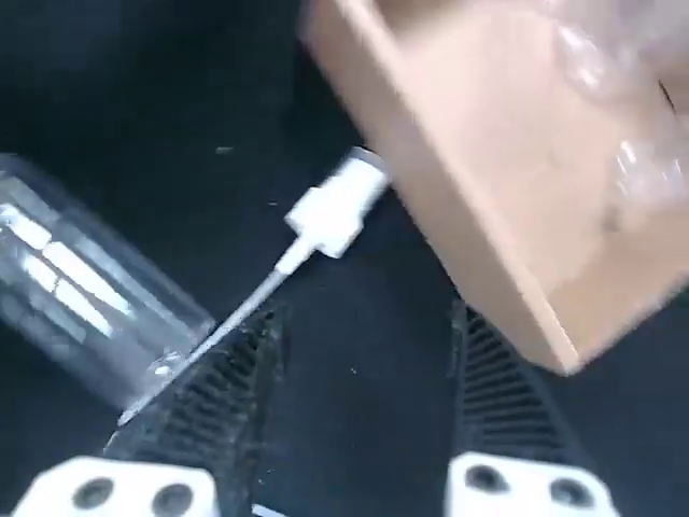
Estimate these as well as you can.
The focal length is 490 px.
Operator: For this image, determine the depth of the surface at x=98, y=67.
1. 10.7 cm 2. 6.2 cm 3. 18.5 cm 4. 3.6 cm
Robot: 3. 18.5 cm
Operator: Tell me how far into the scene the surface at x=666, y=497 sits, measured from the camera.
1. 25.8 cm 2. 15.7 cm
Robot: 1. 25.8 cm
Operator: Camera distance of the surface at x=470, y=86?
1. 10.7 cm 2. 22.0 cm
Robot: 2. 22.0 cm
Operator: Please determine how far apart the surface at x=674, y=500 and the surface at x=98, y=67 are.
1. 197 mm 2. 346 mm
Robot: 2. 346 mm
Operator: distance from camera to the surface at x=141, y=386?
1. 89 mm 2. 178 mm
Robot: 2. 178 mm
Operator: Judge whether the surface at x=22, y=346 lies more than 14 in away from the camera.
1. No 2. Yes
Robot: 1. No
